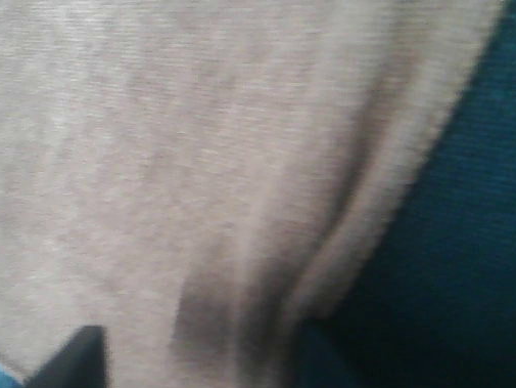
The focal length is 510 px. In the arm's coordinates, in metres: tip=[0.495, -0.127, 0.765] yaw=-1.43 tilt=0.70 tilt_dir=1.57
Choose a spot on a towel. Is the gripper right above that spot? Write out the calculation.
Towel: pixel (161, 174)
Spot straight below the gripper: (239, 337)
Error right in the picture: about -0.029 m
Error up in the picture: about 0.038 m
Picture right, in the arm's axes = (cos(yaw), sin(yaw)) = (cos(-1.43), sin(-1.43)) = (0.140, -0.990)
Picture up, in the arm's axes = (-sin(yaw), cos(yaw)) = (0.990, 0.140)
Move = error right * picture right + error up * picture up = -0.029 * (0.140, -0.990) + 0.038 * (0.990, 0.140) = (0.034, 0.034) m
New position = tip + move = (0.495, -0.127) + (0.034, 0.034) = (0.529, -0.093) m
Length of the move = sqrt(0.034^2 + 0.034^2) = 0.048 m
Lined up (within 0.02 m)? 0.048 >= 0.02, so no
